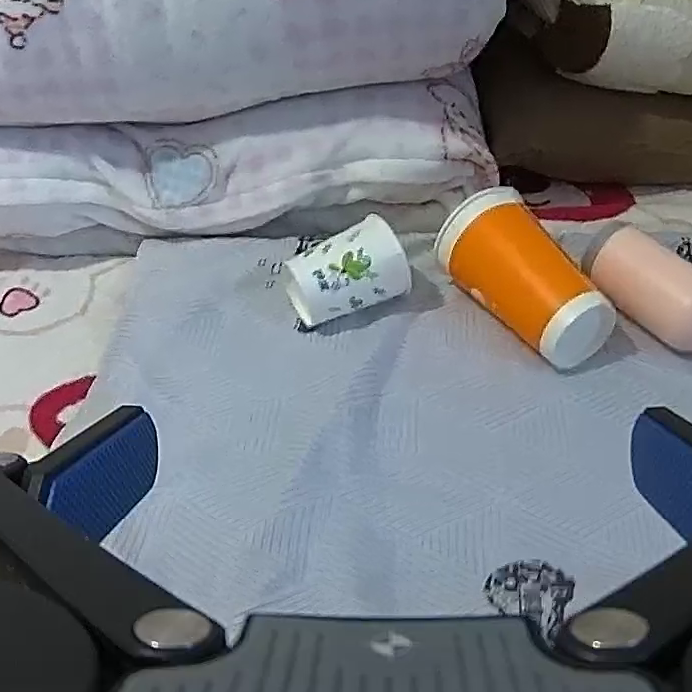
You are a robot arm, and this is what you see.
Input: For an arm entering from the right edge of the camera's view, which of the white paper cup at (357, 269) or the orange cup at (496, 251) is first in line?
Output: The orange cup
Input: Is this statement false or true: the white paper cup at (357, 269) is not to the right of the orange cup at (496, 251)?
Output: True
